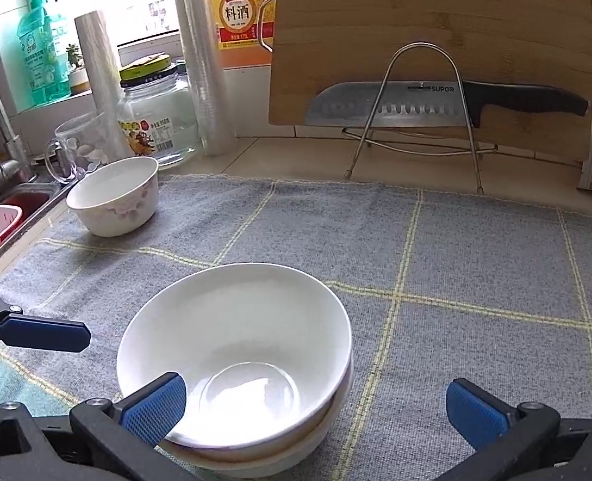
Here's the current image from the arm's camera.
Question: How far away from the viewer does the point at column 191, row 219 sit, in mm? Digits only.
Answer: 392

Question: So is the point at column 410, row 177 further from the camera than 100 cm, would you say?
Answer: no

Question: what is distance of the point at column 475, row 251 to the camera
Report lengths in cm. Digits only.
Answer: 31.3

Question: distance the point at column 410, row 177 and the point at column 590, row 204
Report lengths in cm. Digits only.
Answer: 20.8

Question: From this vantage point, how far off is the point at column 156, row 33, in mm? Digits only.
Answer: 687

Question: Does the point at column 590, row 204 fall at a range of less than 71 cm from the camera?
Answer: yes

